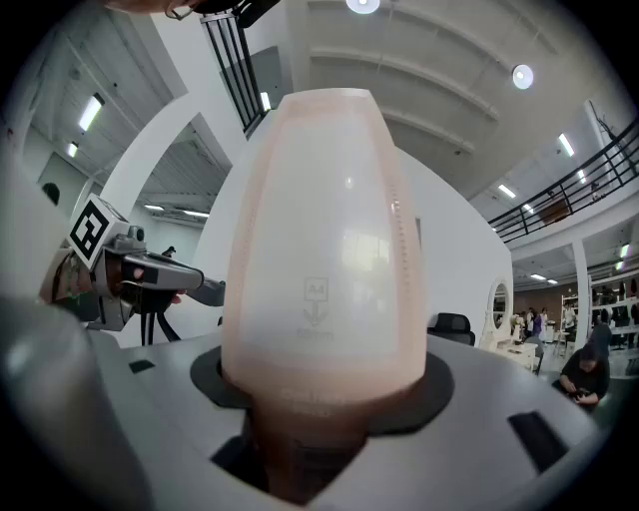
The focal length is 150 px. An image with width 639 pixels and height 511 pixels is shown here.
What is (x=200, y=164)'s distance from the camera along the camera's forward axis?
1552 millimetres

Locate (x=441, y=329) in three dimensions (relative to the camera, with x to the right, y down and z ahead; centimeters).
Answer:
(102.4, 65.0, 99.7)

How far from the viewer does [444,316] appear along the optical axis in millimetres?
1040

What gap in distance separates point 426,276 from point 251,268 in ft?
5.021

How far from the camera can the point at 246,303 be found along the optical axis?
64 mm

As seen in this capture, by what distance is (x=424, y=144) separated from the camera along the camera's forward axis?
302.9cm

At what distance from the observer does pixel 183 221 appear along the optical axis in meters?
2.836

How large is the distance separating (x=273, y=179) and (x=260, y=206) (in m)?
0.019

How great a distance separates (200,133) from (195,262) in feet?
4.282

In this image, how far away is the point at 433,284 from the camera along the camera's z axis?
1.192 meters

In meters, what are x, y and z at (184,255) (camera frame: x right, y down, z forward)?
(-2.848, 0.056, 2.521)

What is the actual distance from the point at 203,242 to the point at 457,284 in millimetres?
2567

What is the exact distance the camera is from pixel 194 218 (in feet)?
8.960

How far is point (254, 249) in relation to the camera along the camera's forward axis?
0.071 metres

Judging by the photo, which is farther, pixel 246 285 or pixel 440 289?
pixel 440 289

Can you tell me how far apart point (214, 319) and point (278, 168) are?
0.973 meters

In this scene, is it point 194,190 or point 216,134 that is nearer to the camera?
point 216,134

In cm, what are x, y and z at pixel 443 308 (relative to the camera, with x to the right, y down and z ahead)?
(115.2, 52.2, 114.0)

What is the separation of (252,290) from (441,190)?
7.080 feet

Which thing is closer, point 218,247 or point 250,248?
point 250,248

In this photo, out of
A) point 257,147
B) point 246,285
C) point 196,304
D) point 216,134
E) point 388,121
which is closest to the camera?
point 246,285

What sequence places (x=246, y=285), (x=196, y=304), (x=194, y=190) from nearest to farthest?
(x=246, y=285), (x=196, y=304), (x=194, y=190)

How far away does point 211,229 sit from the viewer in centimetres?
130.3
